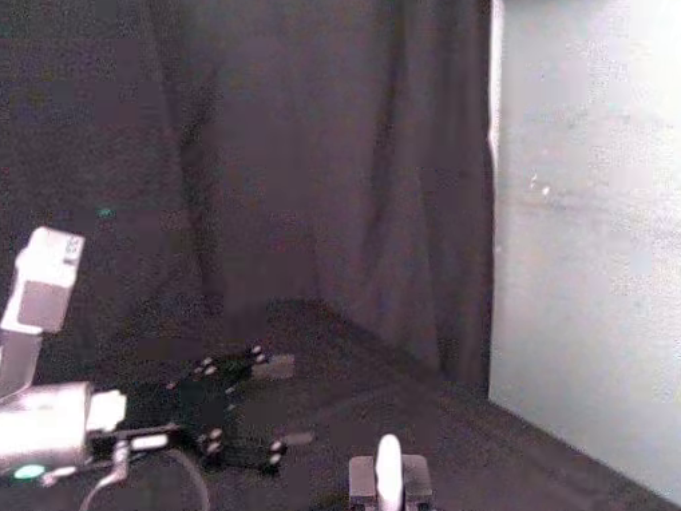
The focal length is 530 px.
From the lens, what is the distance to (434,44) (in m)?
0.83

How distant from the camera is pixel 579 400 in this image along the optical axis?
84.0cm

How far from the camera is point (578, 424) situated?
85.1cm

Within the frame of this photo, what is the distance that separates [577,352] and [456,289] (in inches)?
8.77

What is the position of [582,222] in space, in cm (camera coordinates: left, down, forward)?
(-36.2, -4.9, 78.0)

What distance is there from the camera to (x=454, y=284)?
36.74 inches

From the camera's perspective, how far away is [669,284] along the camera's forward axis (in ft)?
2.26

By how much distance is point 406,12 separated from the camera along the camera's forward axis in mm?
821

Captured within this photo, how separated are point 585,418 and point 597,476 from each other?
1.419ft

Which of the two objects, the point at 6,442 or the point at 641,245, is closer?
the point at 6,442

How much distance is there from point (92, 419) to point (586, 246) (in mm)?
695

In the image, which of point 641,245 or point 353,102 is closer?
point 641,245

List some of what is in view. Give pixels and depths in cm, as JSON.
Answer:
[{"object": "handle", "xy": [388, 487], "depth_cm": 14.2}]

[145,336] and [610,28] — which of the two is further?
[145,336]

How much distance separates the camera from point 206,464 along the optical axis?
367 mm

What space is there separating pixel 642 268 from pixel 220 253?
63.1 cm

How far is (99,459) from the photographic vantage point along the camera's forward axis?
37.8cm

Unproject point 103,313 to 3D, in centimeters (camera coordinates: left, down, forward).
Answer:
(35.8, 8.9, 79.9)
